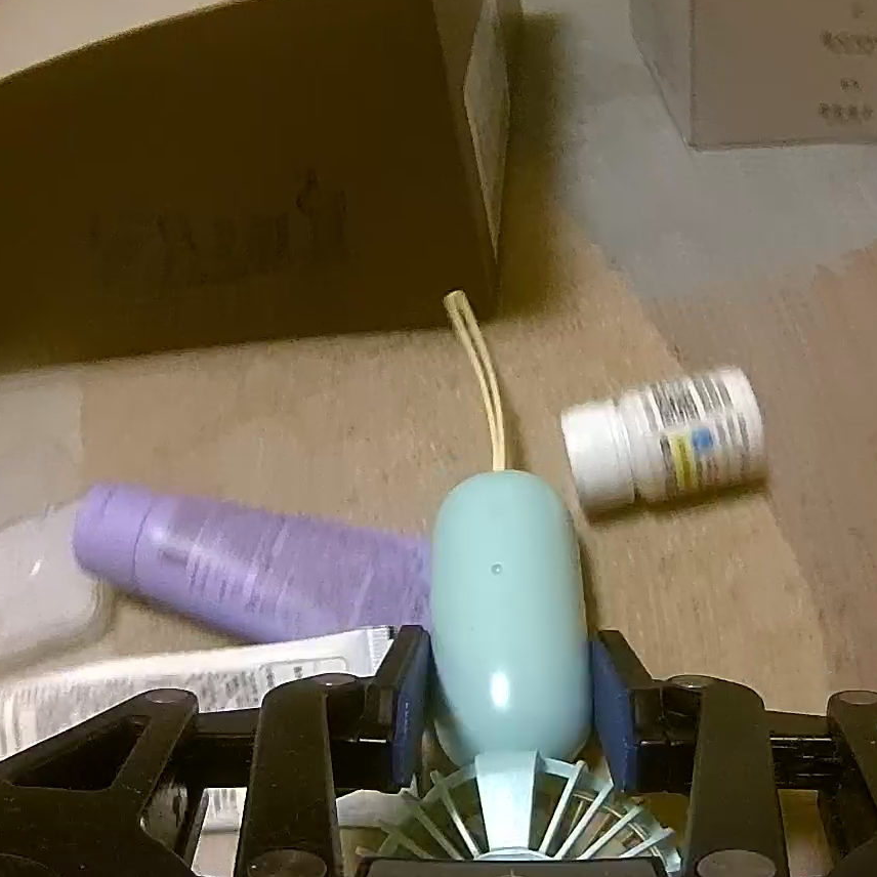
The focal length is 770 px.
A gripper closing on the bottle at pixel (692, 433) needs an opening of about 1.1 inches.
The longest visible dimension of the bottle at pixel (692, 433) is 1.8 inches.
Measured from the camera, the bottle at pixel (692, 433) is 6.9 inches away.
